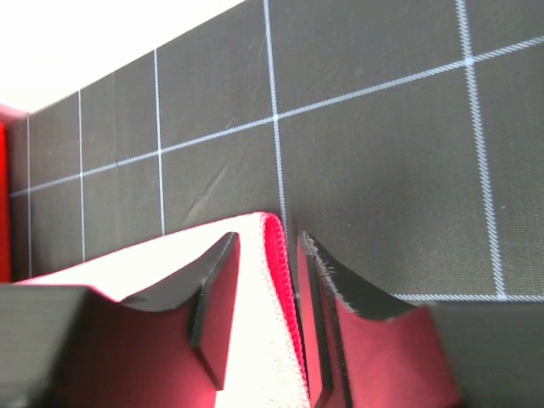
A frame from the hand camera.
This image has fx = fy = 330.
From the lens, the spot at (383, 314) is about 6.8 centimetres away.
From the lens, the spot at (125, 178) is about 27.8 centimetres away.
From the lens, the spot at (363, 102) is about 17.7 centimetres away.
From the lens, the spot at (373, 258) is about 17.1 centimetres away.
